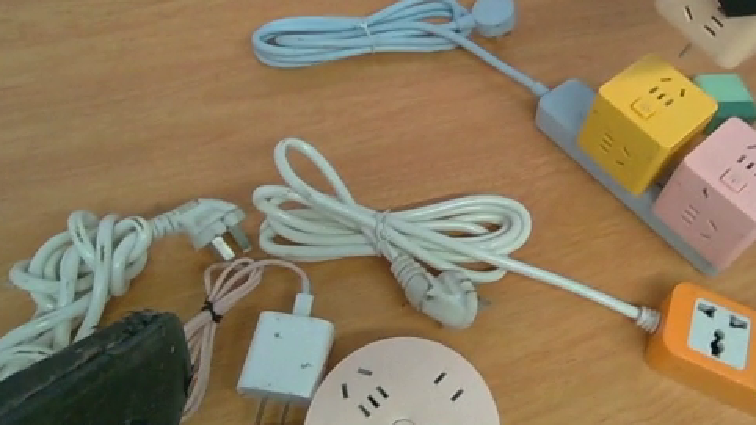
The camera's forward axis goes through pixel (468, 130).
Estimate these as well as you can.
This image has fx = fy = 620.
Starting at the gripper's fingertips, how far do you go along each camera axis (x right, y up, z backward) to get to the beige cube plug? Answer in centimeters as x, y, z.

(11.4, 10.1, -22.5)

